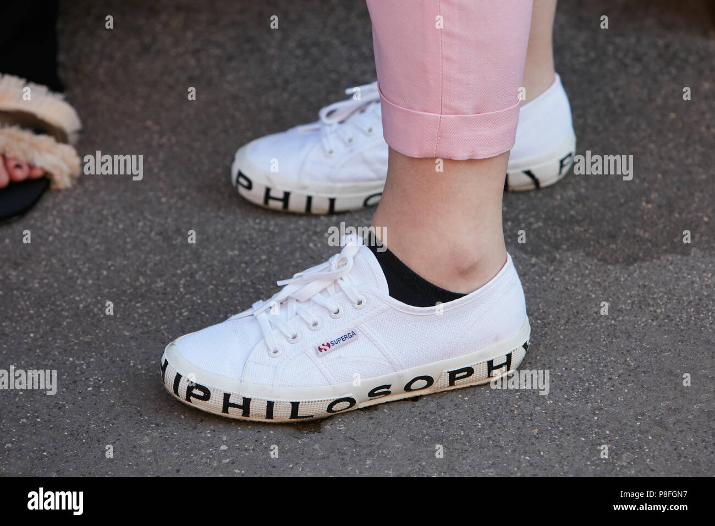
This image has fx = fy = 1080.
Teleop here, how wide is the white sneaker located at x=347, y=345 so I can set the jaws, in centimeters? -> I'd estimate 10.9 cm.
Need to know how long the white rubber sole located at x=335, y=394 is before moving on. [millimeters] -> I'd say 247 mm.
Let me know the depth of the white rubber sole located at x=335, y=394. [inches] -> Around 30.2 in.
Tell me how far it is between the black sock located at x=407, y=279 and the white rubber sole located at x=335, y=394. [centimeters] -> I'd say 9.7 cm.
